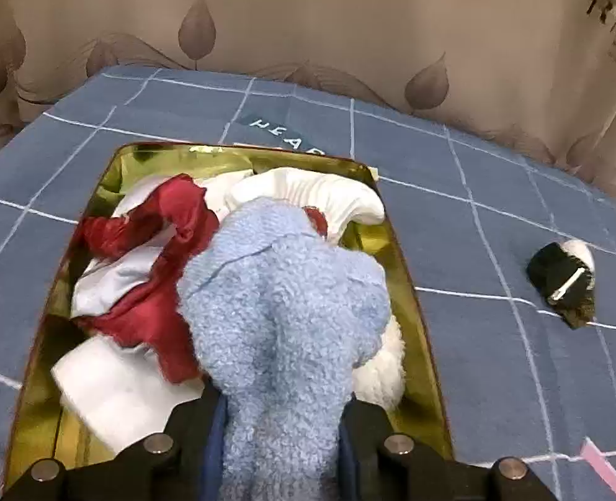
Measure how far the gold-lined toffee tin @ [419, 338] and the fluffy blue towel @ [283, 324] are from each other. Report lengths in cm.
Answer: 9.8
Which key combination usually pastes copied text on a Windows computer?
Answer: Ctrl+V
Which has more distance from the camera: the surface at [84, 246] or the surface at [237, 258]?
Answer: surface at [84, 246]
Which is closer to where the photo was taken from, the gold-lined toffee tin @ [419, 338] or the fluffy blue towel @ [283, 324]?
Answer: fluffy blue towel
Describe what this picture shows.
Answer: A gripper holds a fluffy light blue cloth item over a gold-coloured container of red and white fabric items, on a blue cloth with white lines.
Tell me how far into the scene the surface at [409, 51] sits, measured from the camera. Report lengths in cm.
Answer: 40.7
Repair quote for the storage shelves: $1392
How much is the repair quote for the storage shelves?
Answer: $1392
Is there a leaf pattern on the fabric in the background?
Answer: Yes, the background fabric has a leaf pattern.
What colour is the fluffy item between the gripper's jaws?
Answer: Light blue
